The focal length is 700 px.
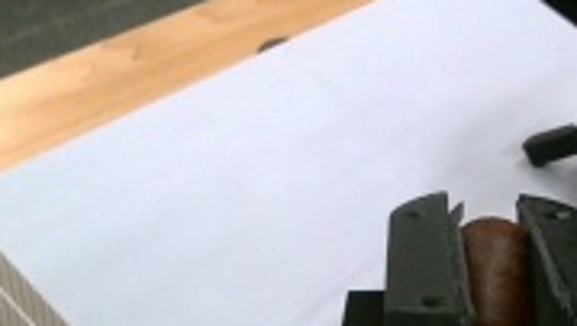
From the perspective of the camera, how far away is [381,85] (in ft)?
1.71

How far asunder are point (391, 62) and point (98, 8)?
46.66 inches

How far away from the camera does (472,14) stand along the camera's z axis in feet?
1.96

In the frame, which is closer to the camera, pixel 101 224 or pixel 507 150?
pixel 101 224

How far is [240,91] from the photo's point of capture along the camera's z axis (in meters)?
0.49

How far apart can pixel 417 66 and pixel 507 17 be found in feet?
0.40

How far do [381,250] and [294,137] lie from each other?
100mm

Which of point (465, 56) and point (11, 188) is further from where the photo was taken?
point (465, 56)

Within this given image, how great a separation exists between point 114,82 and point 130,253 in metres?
0.16

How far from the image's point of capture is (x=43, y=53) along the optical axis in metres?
1.49

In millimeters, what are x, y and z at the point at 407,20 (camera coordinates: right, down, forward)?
(99, -116, 574)

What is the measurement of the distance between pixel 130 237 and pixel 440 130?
0.736ft

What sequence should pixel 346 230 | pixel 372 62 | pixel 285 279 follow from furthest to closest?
1. pixel 372 62
2. pixel 346 230
3. pixel 285 279

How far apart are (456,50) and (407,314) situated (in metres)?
0.51

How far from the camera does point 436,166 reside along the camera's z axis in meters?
0.47

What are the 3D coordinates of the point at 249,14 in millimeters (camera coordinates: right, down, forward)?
(-27, -117, 584)

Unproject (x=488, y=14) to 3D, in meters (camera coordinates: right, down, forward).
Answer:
(0.174, -0.130, 0.600)

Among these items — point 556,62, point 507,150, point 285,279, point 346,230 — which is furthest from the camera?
point 556,62

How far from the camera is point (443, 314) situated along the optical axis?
74 mm

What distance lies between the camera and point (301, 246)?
418 mm

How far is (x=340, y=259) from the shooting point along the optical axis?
41.6cm

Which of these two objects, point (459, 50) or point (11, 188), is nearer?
point (11, 188)

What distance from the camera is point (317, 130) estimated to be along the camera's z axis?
48.2 cm
